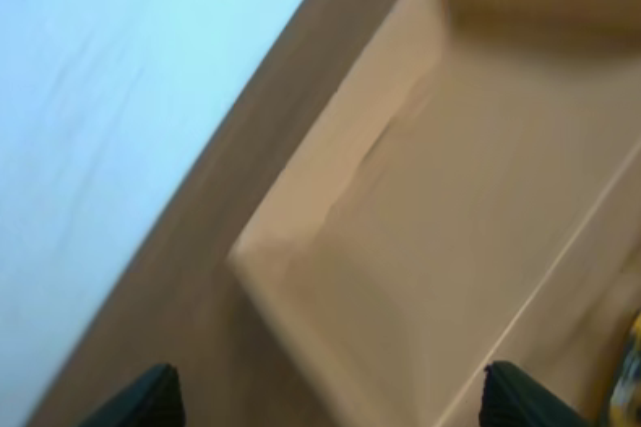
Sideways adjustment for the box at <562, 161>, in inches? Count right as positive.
3.7
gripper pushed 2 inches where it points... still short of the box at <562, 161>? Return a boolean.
True
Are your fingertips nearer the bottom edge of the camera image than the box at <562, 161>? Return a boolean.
True
